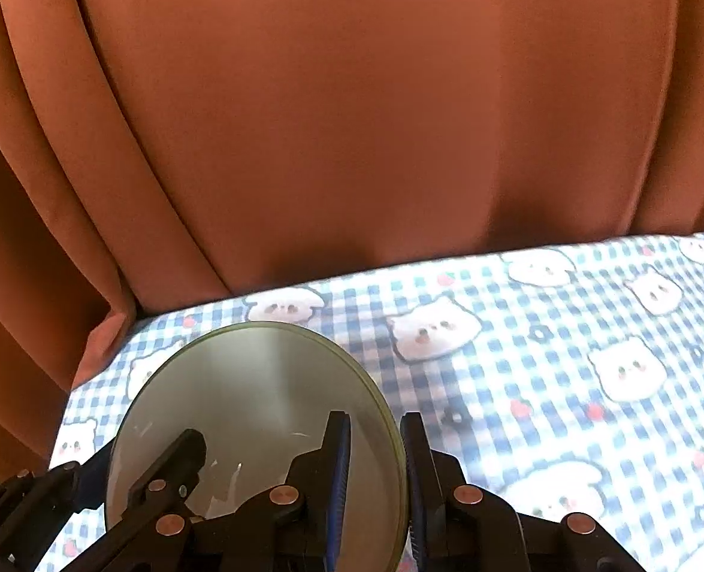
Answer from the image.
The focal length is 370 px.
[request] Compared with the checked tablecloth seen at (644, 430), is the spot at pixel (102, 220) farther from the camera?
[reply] Yes.
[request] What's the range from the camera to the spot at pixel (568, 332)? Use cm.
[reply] 36.5 centimetres.
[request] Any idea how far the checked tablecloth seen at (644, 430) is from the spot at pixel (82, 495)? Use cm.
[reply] 43.0 centimetres.
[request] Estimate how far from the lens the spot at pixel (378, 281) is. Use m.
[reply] 0.465 metres.
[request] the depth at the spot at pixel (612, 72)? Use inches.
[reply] 11.3 inches.
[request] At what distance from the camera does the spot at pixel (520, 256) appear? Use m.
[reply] 0.459 metres.
